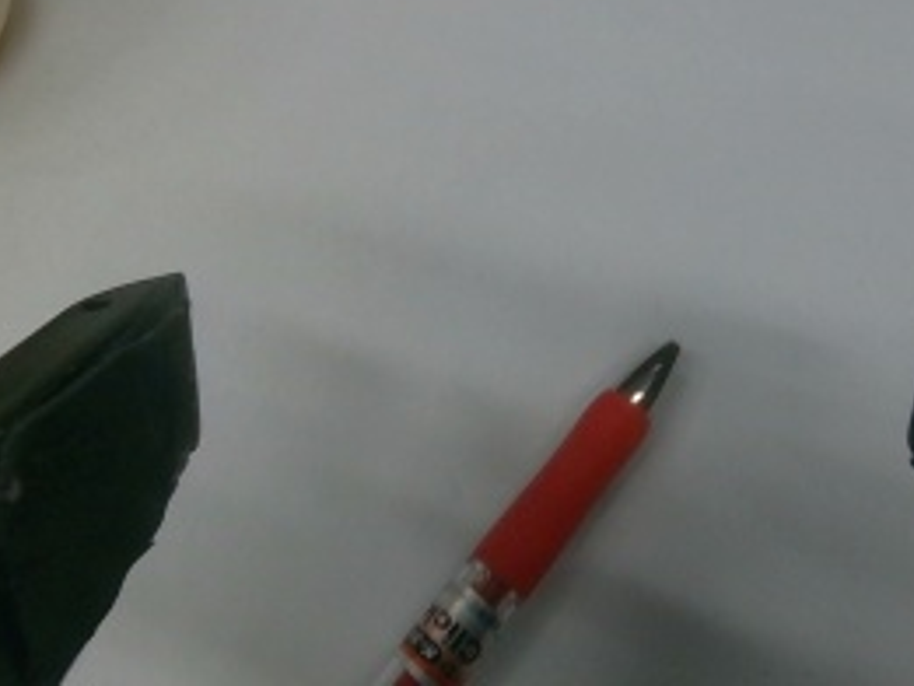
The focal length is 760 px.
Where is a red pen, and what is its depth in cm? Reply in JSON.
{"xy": [442, 649], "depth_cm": 12.2}
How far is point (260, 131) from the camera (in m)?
0.189
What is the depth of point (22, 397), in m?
0.062
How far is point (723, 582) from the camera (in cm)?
13.5
